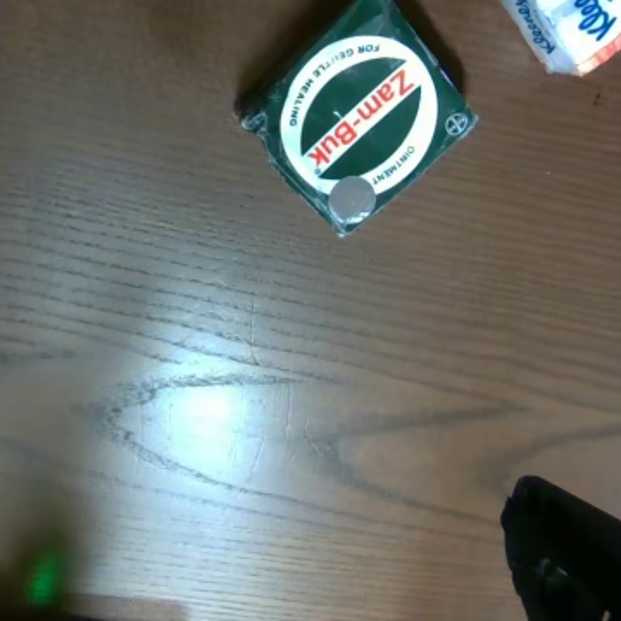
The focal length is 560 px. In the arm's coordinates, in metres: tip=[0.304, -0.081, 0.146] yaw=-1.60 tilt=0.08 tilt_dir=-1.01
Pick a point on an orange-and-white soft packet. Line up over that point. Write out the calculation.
Orange-and-white soft packet: at (577, 31)
Where the gripper would land: (206, 241)
Offset right in the picture: about 0.124 m
Offset up in the picture: about 0.081 m
Picture right, in the arm's axes = (cos(yaw), sin(yaw)) = (cos(-1.60), sin(-1.60)) = (-0.029, -1.000)
Picture up, in the arm's axes = (-sin(yaw), cos(yaw)) = (1.000, -0.029)
Move = offset right * picture right + offset up * picture up = 0.124 * (-0.029, -1.000) + 0.081 * (1.000, -0.029) = (0.077, -0.126) m
Goal = tip + move = (0.304, -0.081) + (0.077, -0.126) = (0.381, -0.207) m
Distance to move = sqrt(0.077^2 + (-0.126)^2) = 0.148 m
Lined up before the move (within 0.02 m)? 0.148 >= 0.02, so no
